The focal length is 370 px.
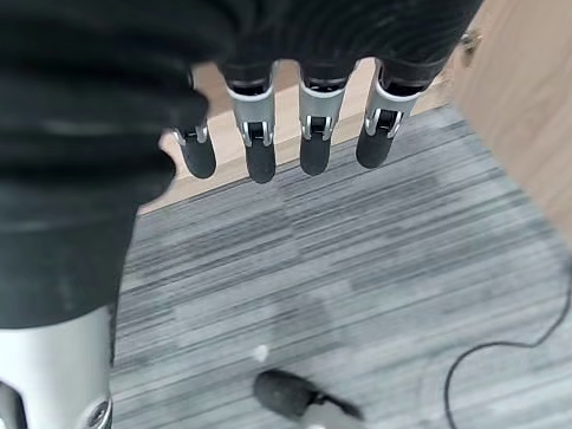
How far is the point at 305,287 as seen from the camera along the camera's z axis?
0.667 metres

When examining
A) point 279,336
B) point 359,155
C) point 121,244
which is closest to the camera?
point 121,244

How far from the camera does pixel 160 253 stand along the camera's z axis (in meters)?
0.715

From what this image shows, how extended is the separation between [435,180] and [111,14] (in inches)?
29.80

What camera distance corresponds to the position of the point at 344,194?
0.742 metres

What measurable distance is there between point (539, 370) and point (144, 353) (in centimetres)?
64.6

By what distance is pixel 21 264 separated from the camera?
0.173ft

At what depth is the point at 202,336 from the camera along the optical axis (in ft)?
2.100

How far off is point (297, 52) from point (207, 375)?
2.074ft

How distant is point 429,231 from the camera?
0.698 metres

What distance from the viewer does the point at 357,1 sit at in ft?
0.220

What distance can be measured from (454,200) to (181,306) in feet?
1.763

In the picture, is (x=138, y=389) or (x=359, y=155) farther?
(x=138, y=389)

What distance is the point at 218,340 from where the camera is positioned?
635 mm

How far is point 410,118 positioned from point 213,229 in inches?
17.87

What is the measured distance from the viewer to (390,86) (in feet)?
0.414

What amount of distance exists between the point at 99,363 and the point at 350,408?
0.591m

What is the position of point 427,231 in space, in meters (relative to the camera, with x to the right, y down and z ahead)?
(0.250, 0.032, 0.698)

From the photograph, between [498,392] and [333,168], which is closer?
[498,392]

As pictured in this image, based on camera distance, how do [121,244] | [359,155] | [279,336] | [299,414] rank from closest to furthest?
[121,244] < [359,155] < [299,414] < [279,336]

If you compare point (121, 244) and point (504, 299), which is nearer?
point (121, 244)

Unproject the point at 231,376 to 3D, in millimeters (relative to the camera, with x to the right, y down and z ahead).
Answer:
(-94, 279, 609)

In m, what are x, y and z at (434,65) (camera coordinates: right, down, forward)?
(0.035, -0.035, 0.099)
